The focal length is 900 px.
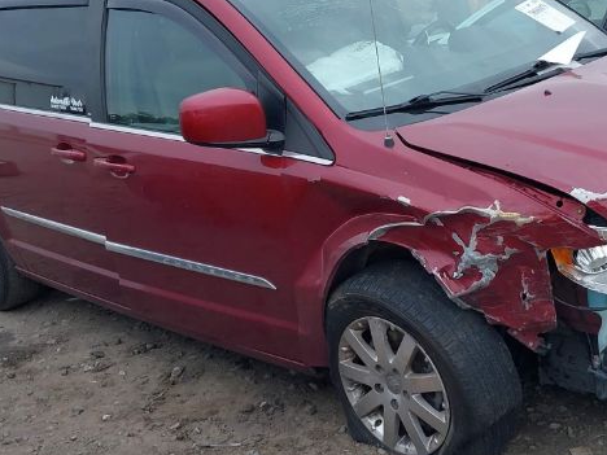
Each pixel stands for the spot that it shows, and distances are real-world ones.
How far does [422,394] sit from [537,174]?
895mm

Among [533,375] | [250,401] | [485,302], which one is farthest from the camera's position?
[250,401]

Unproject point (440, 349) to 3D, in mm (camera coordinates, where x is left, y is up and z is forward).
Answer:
(-446, -397, 2921)

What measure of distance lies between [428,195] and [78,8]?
2.09 m

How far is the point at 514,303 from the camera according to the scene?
2.81 m

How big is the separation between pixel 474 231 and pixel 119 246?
74.6 inches

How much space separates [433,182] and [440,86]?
64cm

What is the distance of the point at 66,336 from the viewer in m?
5.08

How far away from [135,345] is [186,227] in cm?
130

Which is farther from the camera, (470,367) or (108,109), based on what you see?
(108,109)

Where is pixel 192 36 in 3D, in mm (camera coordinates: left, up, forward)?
(435, 753, 3603)

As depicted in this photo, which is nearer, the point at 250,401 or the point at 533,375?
the point at 533,375

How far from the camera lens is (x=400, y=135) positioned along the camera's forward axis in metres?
3.05

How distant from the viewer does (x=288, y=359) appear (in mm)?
3594

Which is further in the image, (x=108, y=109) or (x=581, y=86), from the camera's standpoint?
(x=108, y=109)

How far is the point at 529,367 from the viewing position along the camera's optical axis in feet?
10.8

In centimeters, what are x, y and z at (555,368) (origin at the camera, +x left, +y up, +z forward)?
(-87, -49, 306)

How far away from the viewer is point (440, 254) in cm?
290

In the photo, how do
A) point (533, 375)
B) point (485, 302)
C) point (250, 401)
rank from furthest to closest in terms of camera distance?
1. point (250, 401)
2. point (533, 375)
3. point (485, 302)

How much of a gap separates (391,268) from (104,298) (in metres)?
1.88

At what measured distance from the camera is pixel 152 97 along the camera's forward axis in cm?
379

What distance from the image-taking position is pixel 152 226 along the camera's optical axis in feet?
12.7

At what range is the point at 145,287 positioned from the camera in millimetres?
4112
